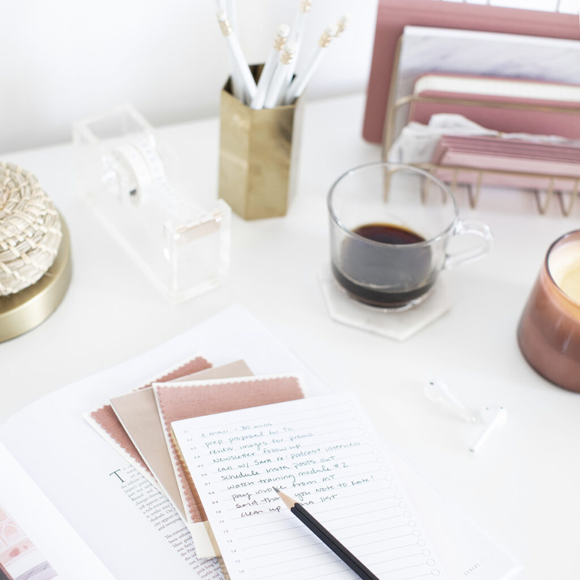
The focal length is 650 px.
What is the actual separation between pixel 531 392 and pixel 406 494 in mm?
177

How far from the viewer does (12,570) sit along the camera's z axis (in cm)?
42

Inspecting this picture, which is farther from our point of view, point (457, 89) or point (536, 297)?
point (457, 89)

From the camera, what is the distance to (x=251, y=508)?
1.55 feet

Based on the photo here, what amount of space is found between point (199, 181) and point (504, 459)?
0.46 metres

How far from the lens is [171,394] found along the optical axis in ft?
1.76

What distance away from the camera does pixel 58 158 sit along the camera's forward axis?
788 millimetres

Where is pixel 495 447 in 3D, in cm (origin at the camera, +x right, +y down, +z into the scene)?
(17, 13, 55)

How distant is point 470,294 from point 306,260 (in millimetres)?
177

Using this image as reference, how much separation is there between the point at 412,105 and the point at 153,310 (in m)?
0.37

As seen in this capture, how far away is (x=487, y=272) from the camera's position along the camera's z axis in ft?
2.33

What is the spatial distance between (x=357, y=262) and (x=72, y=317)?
0.28 m

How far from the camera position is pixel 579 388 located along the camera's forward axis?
1.95 feet

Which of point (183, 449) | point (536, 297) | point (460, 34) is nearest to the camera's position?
point (183, 449)

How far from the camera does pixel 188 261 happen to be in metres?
0.68

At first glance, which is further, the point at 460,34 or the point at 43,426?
the point at 460,34

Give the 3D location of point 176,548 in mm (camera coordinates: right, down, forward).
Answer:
(-80, 182, 461)

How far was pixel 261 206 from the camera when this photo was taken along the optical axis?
29.2 inches

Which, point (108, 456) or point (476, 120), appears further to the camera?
point (476, 120)

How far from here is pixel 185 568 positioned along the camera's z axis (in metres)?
0.45

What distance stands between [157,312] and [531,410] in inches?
14.2

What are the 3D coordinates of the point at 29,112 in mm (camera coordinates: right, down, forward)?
(-315, -215, 793)

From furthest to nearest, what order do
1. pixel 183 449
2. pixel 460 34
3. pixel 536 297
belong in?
1. pixel 460 34
2. pixel 536 297
3. pixel 183 449
